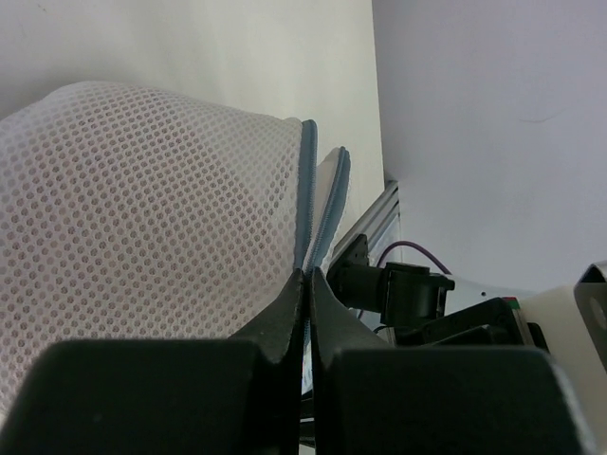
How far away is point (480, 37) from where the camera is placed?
0.579 m

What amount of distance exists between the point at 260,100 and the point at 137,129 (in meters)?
0.193

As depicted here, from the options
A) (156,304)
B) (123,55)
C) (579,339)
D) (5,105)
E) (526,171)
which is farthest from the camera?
(526,171)

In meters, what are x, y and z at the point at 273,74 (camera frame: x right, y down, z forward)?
(-0.035, -0.152, 0.364)

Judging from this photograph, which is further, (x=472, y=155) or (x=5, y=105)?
(x=472, y=155)

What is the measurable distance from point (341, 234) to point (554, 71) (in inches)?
15.89

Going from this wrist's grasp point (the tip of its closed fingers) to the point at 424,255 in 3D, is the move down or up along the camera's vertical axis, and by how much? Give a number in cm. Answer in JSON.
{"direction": "down", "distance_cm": 3.8}

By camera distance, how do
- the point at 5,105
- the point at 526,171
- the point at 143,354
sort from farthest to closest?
the point at 526,171 > the point at 5,105 > the point at 143,354

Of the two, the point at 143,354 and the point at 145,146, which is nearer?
the point at 143,354

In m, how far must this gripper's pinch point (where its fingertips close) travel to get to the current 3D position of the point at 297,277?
0.018

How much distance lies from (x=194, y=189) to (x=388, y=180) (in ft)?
2.081

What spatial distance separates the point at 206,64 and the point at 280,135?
0.138 metres

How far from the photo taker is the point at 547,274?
2.291ft

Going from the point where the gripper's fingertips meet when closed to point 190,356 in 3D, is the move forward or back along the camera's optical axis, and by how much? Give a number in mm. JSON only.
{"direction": "back", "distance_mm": 116}

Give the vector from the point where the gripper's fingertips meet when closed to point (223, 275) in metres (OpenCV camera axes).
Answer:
(-0.036, 0.002, 0.015)

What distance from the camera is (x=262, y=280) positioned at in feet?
0.534

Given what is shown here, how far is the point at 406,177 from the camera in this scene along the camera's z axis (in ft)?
2.453

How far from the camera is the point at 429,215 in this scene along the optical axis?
761mm

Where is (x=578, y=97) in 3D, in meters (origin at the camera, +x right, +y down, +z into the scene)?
(0.404, -0.198, 0.551)

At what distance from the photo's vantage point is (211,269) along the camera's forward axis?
0.533 feet

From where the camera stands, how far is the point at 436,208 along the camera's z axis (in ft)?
2.445

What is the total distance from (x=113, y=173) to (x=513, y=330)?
0.178 m

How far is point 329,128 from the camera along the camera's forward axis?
1.573ft

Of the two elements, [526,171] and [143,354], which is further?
[526,171]

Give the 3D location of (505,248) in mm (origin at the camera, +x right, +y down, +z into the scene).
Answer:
(381, 38, 714)

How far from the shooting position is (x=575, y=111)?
22.04 inches

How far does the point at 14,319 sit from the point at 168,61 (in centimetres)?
19.1
